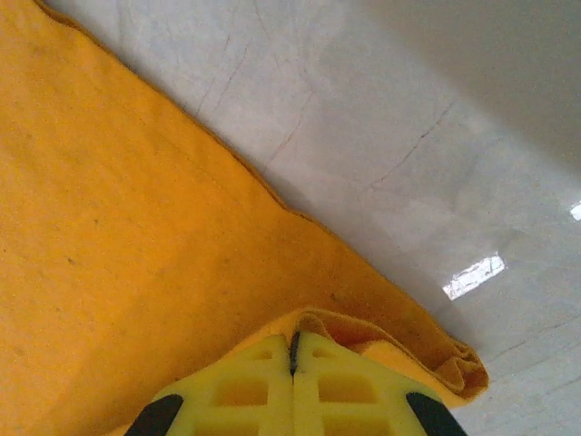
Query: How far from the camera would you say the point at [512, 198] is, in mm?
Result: 113 millimeters.
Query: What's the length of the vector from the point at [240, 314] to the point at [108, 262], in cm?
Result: 6.9 centimeters.
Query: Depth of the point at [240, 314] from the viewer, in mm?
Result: 160 millimeters.
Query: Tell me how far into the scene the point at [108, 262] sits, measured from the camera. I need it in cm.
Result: 17.0 centimeters.
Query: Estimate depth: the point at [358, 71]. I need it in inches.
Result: 4.2 inches.
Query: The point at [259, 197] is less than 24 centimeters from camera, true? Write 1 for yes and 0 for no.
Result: 1
